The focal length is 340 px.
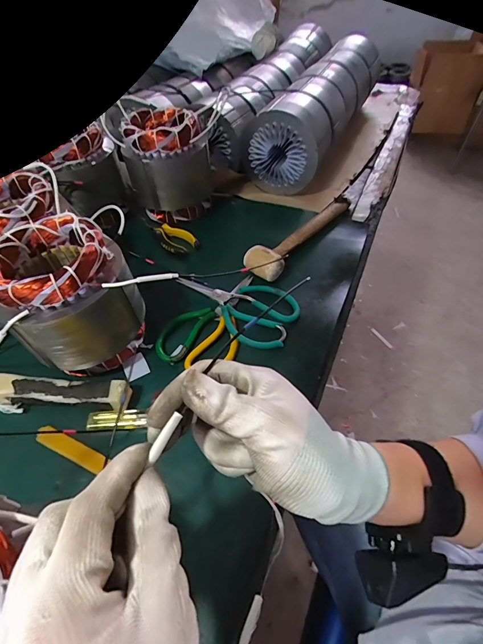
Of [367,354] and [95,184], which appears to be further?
[367,354]

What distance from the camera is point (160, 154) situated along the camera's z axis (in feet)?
1.884

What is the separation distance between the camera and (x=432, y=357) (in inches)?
54.26

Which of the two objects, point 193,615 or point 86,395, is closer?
point 193,615

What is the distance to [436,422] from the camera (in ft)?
3.875

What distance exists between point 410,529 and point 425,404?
3.702ft

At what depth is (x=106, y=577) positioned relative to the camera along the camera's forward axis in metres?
0.150

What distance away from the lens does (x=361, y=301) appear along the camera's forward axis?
64.44 inches

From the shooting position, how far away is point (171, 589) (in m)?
0.156

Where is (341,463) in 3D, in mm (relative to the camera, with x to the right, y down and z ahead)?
(60, 85, 204)

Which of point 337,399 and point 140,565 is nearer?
point 140,565

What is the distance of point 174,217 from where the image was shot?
65.7cm

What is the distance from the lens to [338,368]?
1.332 meters

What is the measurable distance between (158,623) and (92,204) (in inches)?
24.54

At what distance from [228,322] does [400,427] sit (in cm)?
96.4

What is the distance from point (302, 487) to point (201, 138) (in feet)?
1.902

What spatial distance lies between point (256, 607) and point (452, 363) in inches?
55.57

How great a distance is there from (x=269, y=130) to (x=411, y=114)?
1.929ft

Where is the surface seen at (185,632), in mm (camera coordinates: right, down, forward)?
(-24, 137, 150)

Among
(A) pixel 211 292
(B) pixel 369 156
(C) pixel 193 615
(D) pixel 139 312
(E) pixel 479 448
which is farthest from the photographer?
(B) pixel 369 156

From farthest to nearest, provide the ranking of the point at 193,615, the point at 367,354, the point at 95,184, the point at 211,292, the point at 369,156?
the point at 367,354 → the point at 369,156 → the point at 95,184 → the point at 211,292 → the point at 193,615

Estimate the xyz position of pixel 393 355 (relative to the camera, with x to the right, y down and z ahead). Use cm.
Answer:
(62.2, 13.7, 139.7)

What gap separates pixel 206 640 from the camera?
11.09 inches
